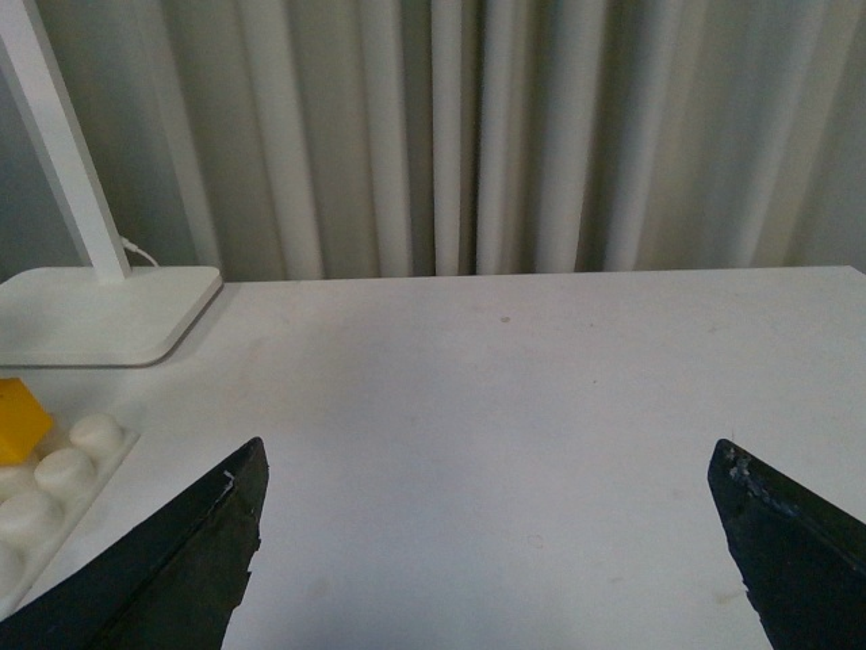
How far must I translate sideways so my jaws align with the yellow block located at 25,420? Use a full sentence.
The sideways correction needed to align the end effector with the yellow block located at 25,420 is 0.236 m left.
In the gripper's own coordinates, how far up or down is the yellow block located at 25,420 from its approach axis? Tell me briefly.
It's 0.122 m down in the gripper's frame.
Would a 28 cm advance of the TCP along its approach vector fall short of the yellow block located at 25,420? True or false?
false
